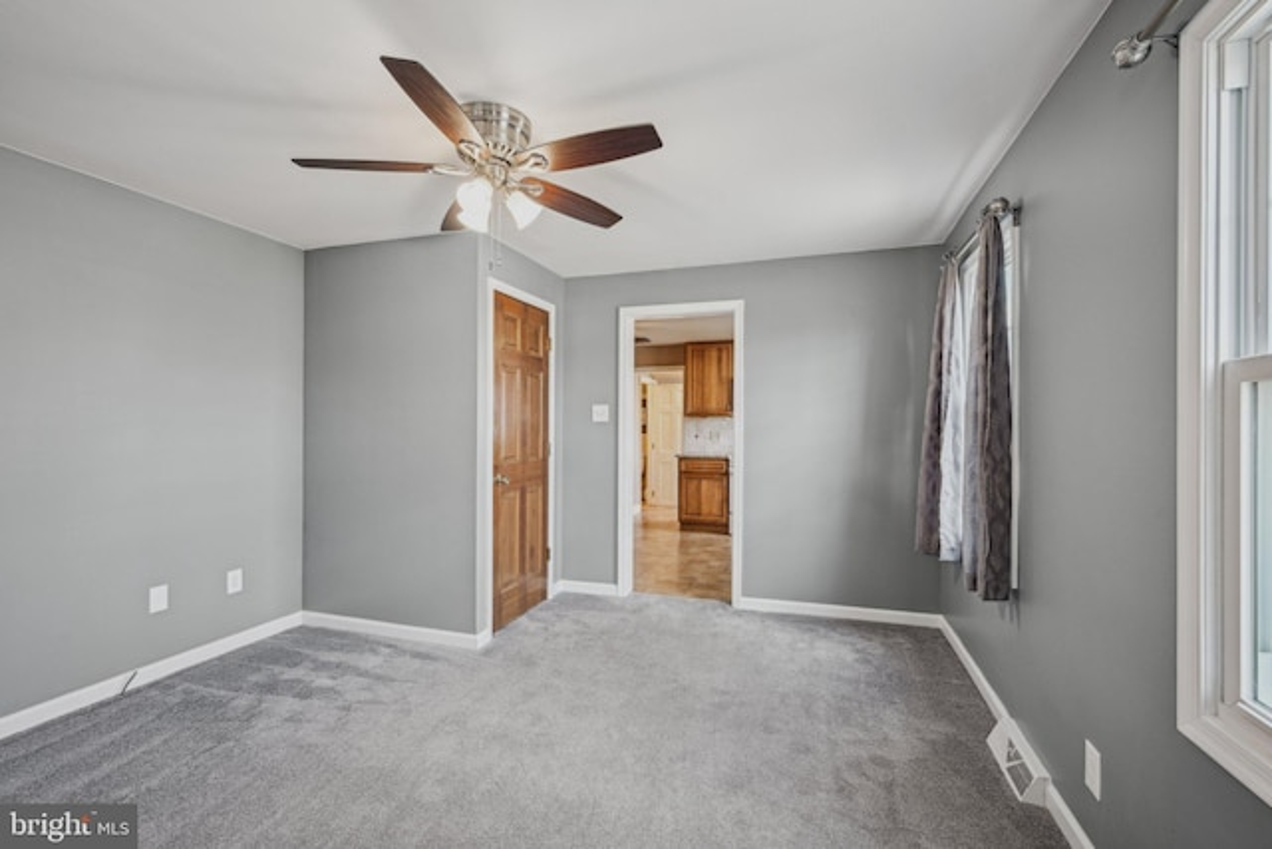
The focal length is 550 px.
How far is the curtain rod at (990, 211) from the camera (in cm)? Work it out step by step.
Edges: (944, 256), (1022, 206)
True span ≈ 36.3 cm
Span in pixels = sqrt((1022 - 944)^2 + (256 - 206)^2) = 93 px
Depth = focal length * true span / span in pixels = 550 * 36.3 / 93 = 214.7 cm
